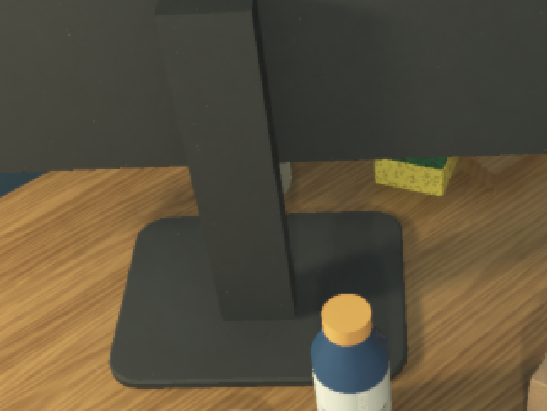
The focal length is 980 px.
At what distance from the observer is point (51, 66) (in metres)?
0.619

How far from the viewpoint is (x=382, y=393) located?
0.622 metres

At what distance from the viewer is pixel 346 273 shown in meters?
0.763

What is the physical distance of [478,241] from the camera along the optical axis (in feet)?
2.577

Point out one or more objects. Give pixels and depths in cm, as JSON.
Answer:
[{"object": "bottle", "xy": [352, 378], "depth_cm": 59.9}]

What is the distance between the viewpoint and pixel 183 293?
767 mm

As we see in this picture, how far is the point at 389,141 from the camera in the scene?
64.2 centimetres

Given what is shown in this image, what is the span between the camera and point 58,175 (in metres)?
0.900

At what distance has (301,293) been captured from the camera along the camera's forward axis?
0.753 meters
